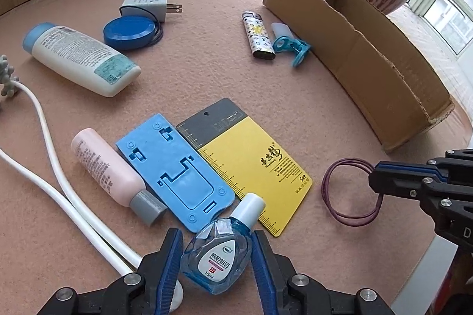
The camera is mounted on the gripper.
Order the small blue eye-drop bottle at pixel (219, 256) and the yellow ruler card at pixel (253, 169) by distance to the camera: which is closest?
small blue eye-drop bottle
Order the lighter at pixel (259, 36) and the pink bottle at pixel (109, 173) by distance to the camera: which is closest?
pink bottle
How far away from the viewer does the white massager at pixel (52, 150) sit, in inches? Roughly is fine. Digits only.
5
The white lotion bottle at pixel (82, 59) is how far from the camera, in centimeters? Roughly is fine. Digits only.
14
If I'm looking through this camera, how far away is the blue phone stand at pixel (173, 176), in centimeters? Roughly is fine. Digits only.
14
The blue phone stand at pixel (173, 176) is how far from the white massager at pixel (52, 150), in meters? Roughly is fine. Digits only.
0.09
